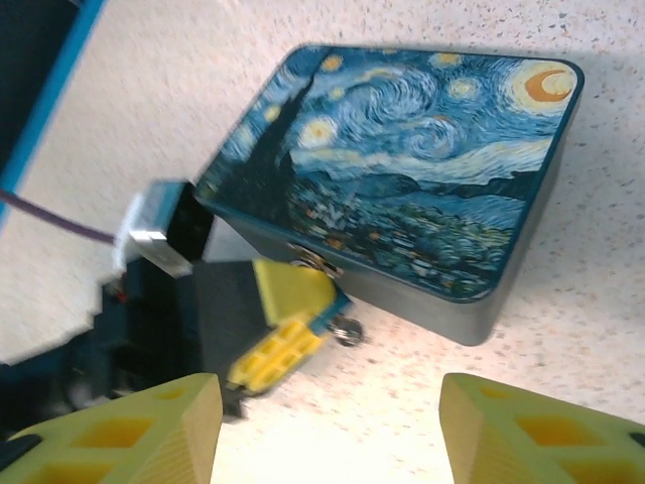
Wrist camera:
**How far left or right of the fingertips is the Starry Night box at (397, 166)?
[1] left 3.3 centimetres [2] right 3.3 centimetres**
[2]

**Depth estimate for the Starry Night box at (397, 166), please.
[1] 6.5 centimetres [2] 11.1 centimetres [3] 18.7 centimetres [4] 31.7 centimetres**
[3]

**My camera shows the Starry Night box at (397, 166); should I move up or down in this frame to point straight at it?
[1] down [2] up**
[2]

